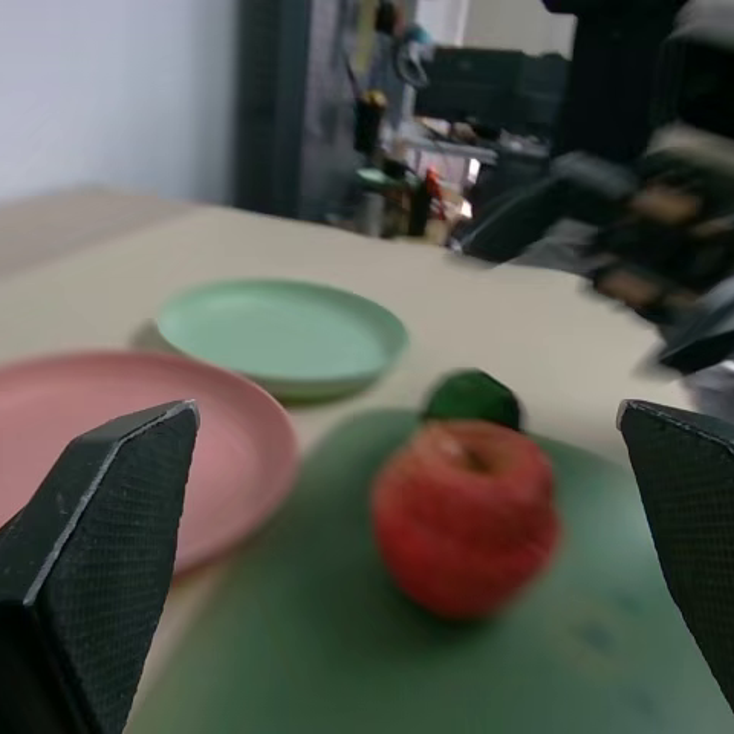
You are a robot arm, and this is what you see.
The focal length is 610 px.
From this vantage point, how far off is the apple seen at [467, 526]? Round it.
22 cm
How much is the width of the apple seen at [467, 526]? Round it.
8 cm
What's the distance from my viewpoint to the mint green plate seen at [314, 343]? Round it.
48 cm
